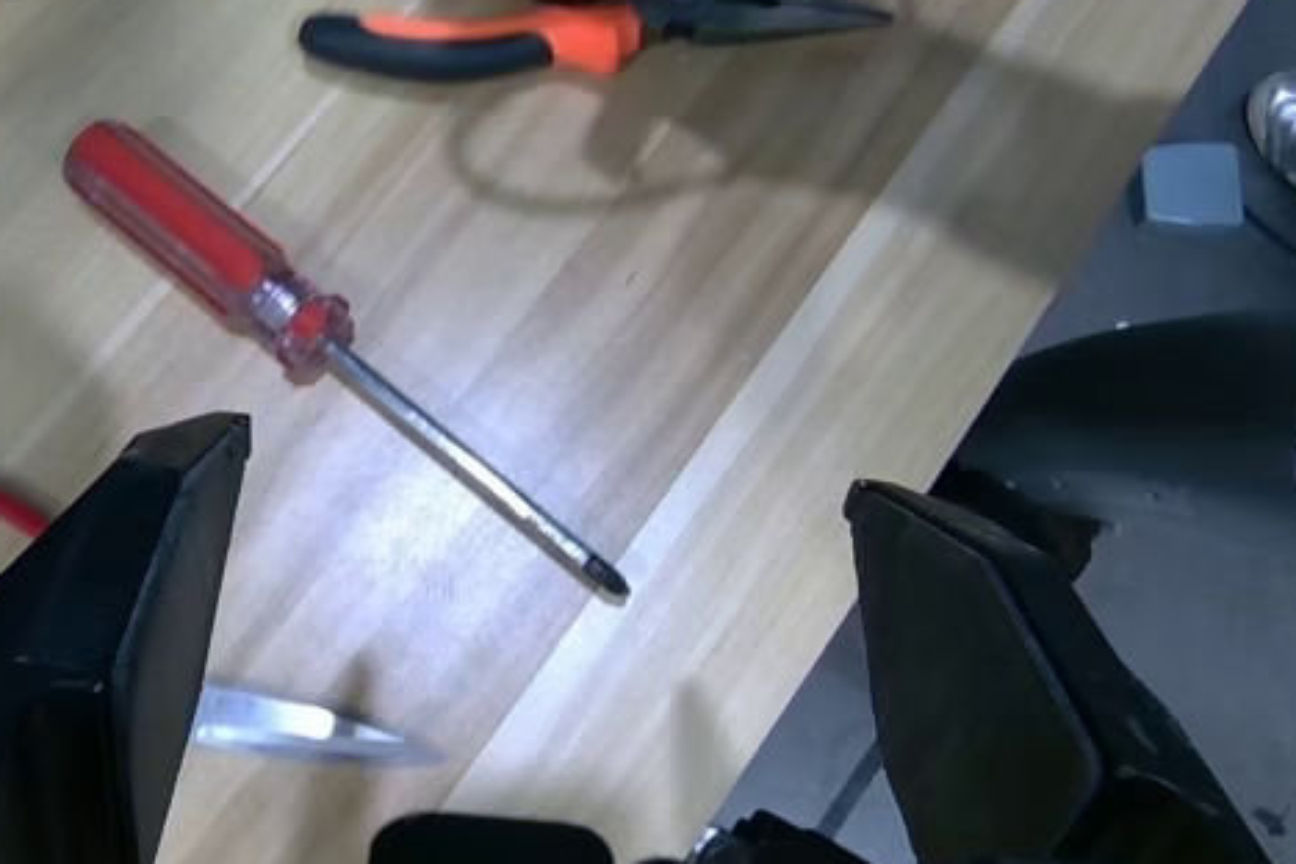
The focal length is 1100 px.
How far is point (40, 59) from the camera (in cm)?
31.9
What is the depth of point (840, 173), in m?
0.289
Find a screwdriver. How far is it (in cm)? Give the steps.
Location: (236, 272)
Opposite edges: (75, 137), (624, 594)
Apparent size = √((624 - 75)² + (594 - 137)²) = 714 px
Actual size ≈ 18.4 cm
Distance = focal length × actual size / apparent size = 1100 × 18.4 / 714 = 28.3 cm
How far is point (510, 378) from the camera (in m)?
0.284
